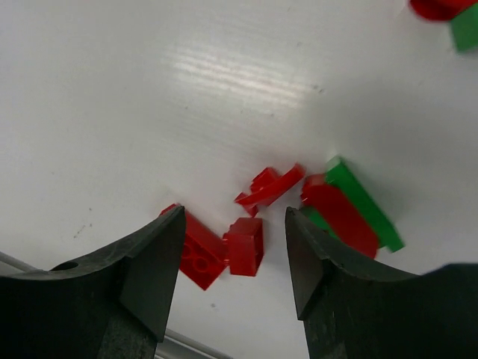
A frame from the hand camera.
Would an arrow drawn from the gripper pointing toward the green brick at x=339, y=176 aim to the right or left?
right
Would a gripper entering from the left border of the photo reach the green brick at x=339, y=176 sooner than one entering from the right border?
no
